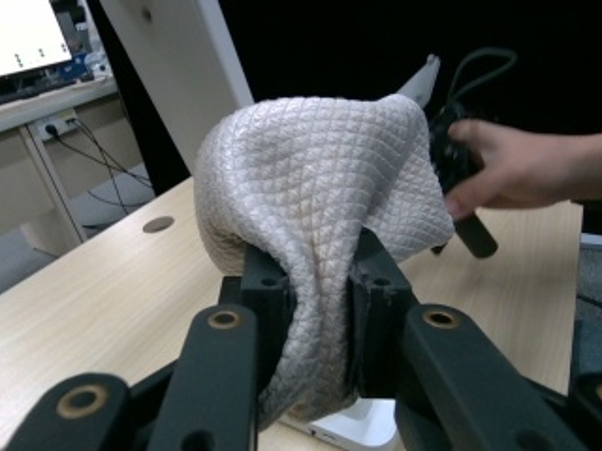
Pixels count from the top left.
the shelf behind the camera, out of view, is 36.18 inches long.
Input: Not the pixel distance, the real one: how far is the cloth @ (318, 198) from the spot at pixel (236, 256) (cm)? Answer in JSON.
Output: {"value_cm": 3.8}
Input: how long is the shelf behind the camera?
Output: it's 36.18 inches long.
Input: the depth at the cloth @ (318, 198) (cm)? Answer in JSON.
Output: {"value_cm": 9.2}
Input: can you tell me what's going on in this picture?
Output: a dark gripper is holding a pale, grid-textured cloth over a light wooden desk while someone's hand holds a black device on the right.
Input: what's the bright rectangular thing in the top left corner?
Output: a computer monitor
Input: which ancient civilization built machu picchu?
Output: the inca
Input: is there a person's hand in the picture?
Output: yes, on the right side
